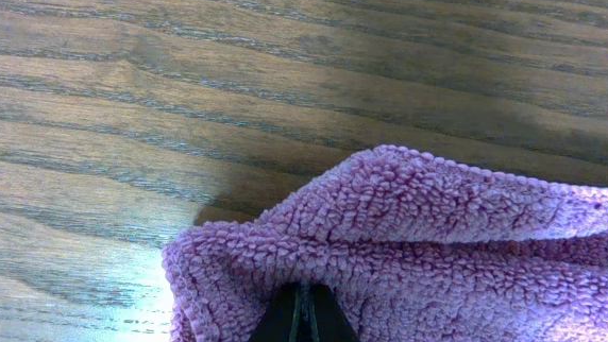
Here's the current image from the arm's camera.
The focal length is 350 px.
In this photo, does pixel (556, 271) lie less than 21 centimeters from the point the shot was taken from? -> yes
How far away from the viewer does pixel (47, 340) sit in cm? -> Estimated at 10 centimeters.
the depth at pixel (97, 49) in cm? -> Looks like 10 centimeters.
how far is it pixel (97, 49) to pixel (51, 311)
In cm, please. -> Best guess: 8 centimeters.
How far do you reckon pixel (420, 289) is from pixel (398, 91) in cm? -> I get 5 centimeters.
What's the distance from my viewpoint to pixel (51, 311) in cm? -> 10 centimeters, roughly.
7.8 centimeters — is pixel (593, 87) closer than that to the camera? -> no
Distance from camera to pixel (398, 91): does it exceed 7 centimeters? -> yes
